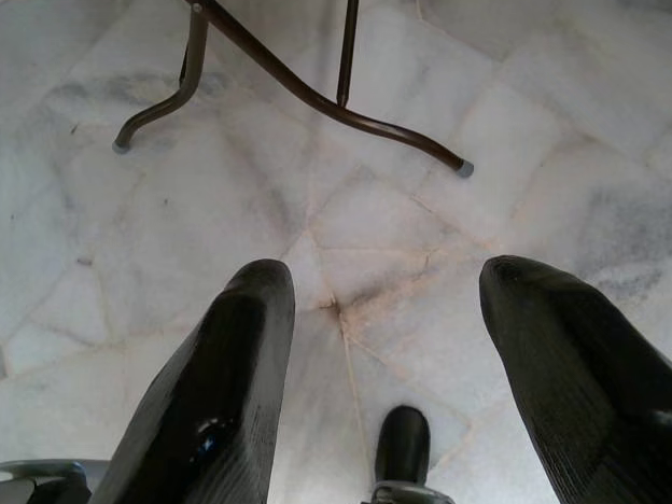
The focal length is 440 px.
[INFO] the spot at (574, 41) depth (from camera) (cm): 80
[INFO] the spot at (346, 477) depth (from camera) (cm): 61
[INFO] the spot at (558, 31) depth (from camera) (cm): 80
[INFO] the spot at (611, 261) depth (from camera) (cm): 65
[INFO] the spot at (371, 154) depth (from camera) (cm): 73
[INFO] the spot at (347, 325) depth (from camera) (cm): 66
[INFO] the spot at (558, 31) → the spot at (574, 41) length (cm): 3
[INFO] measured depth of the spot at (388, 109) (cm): 75
